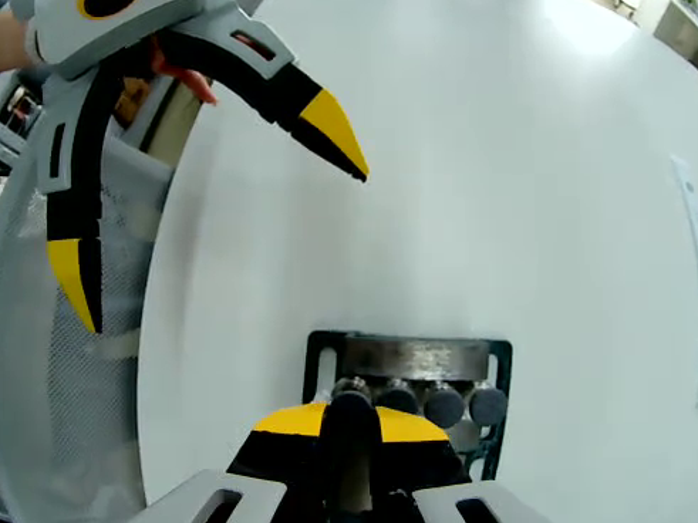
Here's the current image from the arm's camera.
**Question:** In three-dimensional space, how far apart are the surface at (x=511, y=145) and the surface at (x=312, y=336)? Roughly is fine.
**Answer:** 21 cm.

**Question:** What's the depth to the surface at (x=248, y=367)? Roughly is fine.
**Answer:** 19 cm.

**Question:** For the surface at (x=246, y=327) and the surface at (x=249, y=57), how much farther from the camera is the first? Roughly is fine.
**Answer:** 9 cm.

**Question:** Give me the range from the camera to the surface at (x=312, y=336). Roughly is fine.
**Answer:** 19 cm.

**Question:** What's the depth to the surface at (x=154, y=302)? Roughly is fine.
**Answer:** 22 cm.

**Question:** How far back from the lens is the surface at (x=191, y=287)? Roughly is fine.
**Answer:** 22 cm.

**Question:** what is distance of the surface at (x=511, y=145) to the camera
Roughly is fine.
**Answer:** 21 cm.

